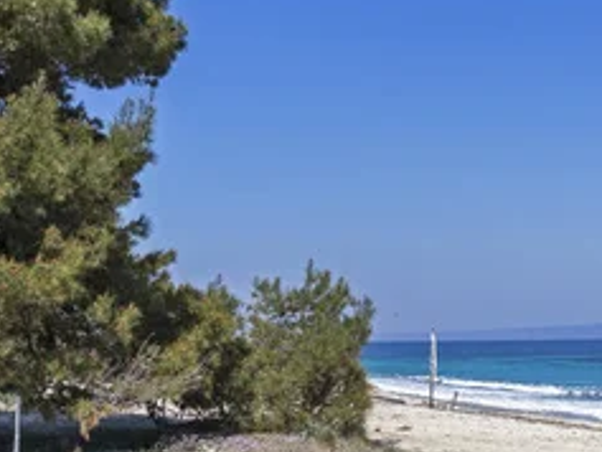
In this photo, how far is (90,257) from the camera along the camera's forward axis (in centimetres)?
1104

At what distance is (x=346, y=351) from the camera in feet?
50.2

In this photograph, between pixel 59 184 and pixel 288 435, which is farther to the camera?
pixel 288 435

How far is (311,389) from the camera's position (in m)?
15.3

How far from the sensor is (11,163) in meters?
10.1

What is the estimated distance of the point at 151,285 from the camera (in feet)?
44.4

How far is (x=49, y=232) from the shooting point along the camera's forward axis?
10.7 metres

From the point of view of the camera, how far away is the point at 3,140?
9.97 m

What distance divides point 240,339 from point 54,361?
160 inches

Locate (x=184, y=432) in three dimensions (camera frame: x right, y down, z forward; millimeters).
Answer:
(-1652, 2963, 15214)

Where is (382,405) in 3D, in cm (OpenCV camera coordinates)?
(256, 563, 3295)

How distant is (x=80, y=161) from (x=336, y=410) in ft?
19.8

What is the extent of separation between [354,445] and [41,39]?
6981mm

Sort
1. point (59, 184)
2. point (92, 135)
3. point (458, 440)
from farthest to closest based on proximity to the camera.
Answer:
point (458, 440) > point (92, 135) > point (59, 184)

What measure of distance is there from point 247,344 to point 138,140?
3.73 meters

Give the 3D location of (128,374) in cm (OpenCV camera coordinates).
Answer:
(-187, 163, 1170)

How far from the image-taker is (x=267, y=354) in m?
14.9

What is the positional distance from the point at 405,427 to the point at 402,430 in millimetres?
865

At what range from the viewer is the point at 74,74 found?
42.8 feet

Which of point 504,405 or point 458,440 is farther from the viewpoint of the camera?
point 504,405

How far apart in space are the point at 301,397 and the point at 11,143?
257 inches

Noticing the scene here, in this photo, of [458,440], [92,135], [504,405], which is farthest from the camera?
[504,405]
